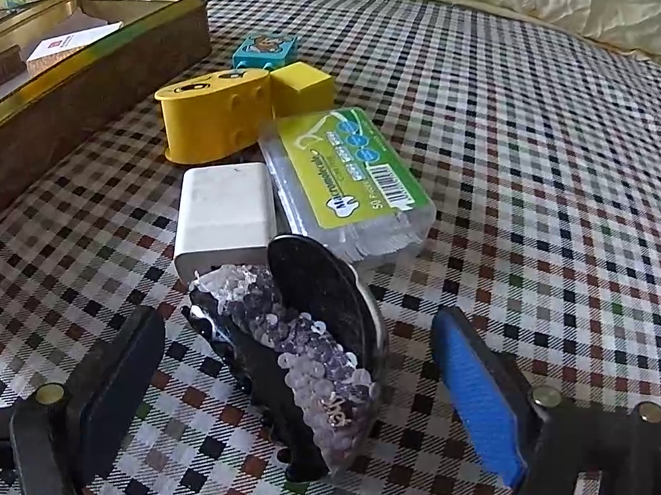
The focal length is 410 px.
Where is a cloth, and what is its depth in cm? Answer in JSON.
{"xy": [616, 234], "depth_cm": 16.3}
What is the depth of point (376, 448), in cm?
10.6
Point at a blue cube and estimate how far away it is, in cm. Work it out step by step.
Pixel: (263, 49)
Endpoints: (235, 52), (296, 52)
Apparent size = 296 − 235 = 61 px
Real size ≈ 3.6 cm
Depth = focal length × real size / apparent size = 410 × 3.6 / 61 = 24.2 cm
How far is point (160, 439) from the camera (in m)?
0.107
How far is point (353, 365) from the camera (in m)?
0.096
